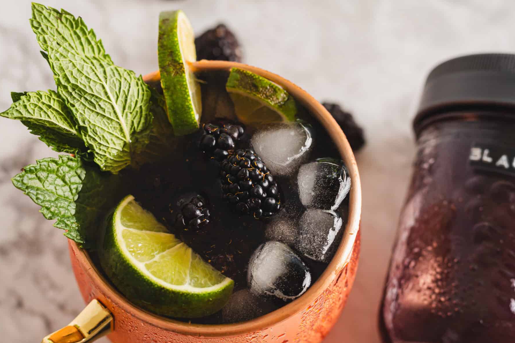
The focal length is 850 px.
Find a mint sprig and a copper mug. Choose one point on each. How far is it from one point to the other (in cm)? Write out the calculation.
Mint sprig: at (95, 88), depth ≈ 25.8 cm
Copper mug: at (203, 341), depth ≈ 25.7 cm
Offset in the image plane ≈ 8.4 cm
Depth offset = 25.8 − 25.7 = 0.1 cm
Distance = √(offset in the image plane² + depth offset²) = √(8.4² + 0.1²) = 8.4 cm
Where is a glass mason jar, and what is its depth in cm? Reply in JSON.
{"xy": [498, 223], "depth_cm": 30.5}
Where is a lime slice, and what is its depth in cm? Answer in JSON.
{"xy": [158, 266], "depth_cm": 25.4}
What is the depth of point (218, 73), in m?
0.28
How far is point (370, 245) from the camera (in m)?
0.36
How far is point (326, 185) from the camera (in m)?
0.27
